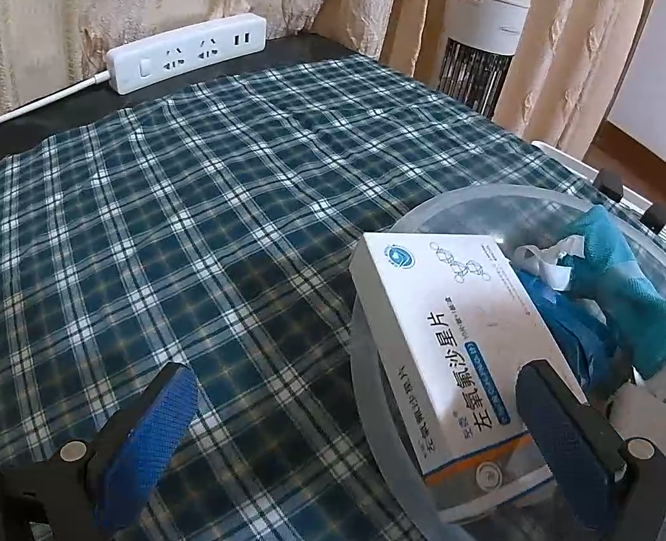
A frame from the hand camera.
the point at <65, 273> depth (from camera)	18.9 centimeters
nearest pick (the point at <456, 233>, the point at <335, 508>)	the point at <335, 508>
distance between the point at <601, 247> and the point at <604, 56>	109.7 centimeters
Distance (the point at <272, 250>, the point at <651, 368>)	20.2 centimeters
